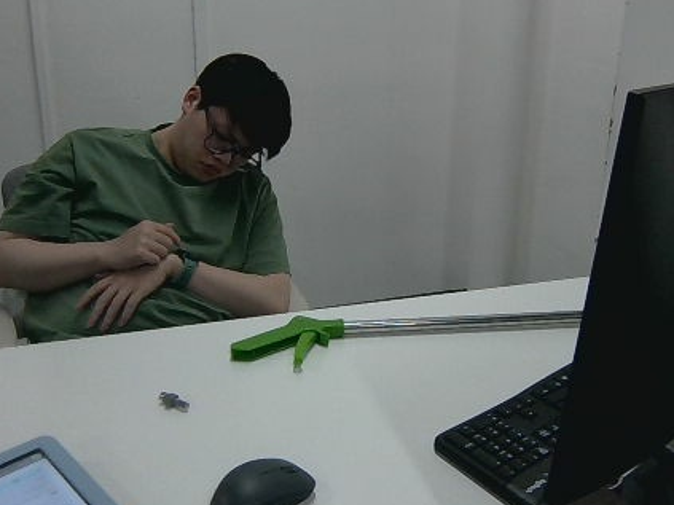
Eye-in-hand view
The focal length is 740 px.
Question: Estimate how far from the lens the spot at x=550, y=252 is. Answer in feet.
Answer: 6.9 feet

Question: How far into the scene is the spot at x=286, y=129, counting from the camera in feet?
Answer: 4.9 feet

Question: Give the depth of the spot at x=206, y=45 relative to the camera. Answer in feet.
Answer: 7.0 feet

